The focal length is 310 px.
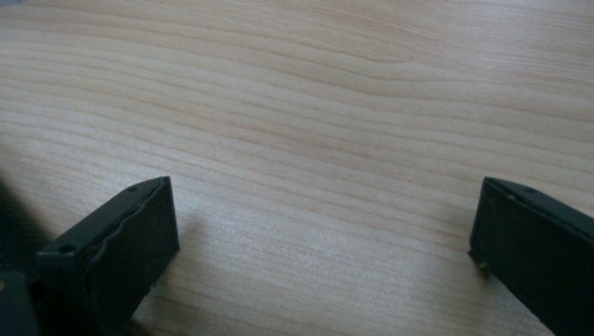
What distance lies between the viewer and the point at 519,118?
0.379 feet

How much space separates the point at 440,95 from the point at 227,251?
9.9 cm

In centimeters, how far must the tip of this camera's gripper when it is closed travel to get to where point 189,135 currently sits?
5.2

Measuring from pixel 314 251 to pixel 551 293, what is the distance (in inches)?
2.22

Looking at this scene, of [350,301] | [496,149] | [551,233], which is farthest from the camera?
[496,149]

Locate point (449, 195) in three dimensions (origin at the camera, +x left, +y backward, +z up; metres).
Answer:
(-0.051, -0.101, -0.009)

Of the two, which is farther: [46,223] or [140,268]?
[46,223]

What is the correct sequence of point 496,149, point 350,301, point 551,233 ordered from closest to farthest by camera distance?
1. point 551,233
2. point 350,301
3. point 496,149

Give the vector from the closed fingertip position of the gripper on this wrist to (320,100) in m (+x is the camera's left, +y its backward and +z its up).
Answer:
(0.000, -0.008, 0.033)

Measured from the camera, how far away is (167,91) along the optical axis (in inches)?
4.83

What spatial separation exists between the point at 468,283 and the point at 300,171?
0.061 metres

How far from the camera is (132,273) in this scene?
0.213 ft

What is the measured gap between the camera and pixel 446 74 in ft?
0.413

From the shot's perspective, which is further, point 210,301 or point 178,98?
point 178,98

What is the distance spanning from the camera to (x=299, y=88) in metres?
0.123

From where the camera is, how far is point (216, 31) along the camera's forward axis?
0.139 m

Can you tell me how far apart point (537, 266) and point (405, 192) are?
0.139 feet

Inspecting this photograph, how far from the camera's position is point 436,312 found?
0.280ft

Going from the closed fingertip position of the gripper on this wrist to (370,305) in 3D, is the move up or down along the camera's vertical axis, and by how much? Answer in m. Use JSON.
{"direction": "down", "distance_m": 0.033}

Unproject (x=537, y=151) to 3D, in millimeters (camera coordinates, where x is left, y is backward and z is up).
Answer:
(-87, -109, 6)

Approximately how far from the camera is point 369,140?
4.39 inches

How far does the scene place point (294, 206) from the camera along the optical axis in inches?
3.94

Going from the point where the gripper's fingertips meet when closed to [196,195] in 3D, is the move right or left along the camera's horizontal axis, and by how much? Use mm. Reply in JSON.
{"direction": "left", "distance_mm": 42}

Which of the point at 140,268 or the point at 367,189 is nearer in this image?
the point at 140,268

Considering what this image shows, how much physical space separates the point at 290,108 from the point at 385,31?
0.201ft

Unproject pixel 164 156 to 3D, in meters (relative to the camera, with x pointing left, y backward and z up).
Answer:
(0.047, -0.109, 0.004)

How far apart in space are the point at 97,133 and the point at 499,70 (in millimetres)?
163
